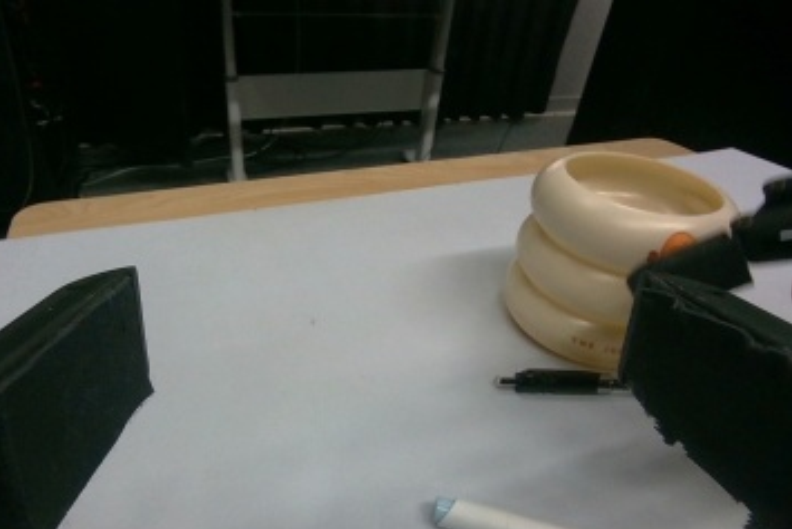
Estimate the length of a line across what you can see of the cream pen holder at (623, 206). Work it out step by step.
True size ~ 12.8 cm
Opposite edges: (527, 334), (663, 163)
Size in the image = sqrt((663 - 527)**2 + (334 - 163)**2) = 218 px
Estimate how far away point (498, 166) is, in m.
0.564
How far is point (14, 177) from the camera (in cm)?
120.6
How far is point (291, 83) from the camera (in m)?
1.679
